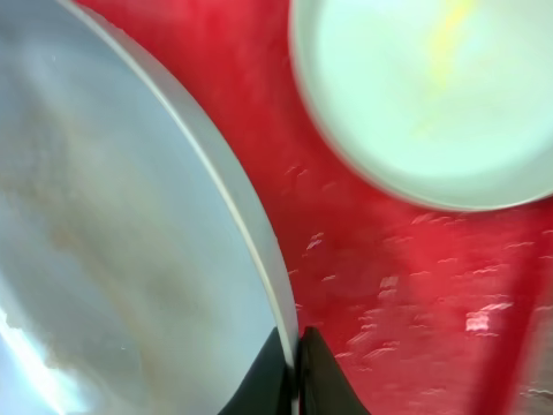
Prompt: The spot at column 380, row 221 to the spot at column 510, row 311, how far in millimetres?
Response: ~93 mm.

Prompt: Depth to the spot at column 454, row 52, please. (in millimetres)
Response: ~203 mm.

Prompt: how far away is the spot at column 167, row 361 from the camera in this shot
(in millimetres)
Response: ~124 mm.

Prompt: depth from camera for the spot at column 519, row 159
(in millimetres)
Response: ~201 mm.

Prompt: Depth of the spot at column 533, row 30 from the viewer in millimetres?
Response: ~198 mm.

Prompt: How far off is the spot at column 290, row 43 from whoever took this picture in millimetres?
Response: ~209 mm.

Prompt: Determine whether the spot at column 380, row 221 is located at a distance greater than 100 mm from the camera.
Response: Yes.

